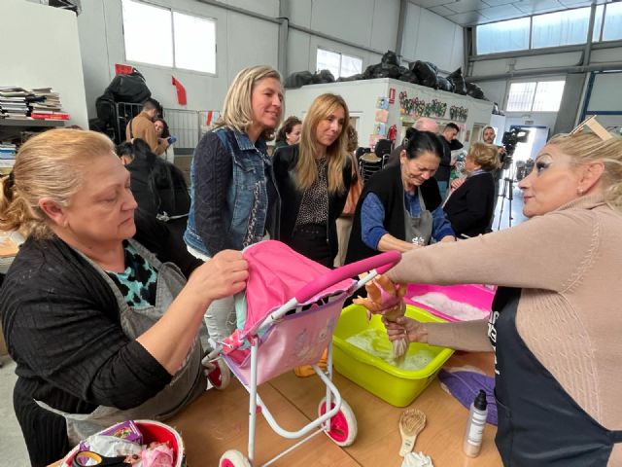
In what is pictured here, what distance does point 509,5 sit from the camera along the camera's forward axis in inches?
393

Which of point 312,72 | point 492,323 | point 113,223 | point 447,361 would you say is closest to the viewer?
point 113,223

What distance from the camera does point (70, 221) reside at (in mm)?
876

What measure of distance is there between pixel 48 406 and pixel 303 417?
0.67 meters

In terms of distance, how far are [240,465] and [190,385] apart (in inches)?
13.0

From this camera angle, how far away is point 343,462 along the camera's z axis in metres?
0.92

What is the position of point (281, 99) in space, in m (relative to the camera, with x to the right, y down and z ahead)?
(-0.17, -0.75, 1.99)

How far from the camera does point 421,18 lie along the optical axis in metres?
10.8

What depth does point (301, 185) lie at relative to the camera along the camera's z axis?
2227 millimetres

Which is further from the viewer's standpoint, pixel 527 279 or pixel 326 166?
pixel 326 166

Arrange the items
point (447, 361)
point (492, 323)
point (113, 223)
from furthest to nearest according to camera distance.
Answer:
point (447, 361) > point (492, 323) > point (113, 223)

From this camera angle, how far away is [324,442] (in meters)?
0.98

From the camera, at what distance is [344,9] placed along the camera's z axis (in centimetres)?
893

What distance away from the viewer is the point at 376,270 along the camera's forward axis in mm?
891

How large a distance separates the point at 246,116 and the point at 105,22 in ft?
17.8

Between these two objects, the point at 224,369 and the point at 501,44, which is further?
the point at 501,44

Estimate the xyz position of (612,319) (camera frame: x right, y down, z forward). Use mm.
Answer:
(630, 180, 740)

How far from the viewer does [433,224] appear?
7.36ft

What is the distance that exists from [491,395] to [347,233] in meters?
2.08

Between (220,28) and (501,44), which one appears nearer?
(220,28)

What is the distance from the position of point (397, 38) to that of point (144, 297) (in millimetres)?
11334

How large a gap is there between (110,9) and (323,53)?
490cm

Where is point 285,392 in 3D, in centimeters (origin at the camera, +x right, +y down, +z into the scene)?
(-8, 52, 115)
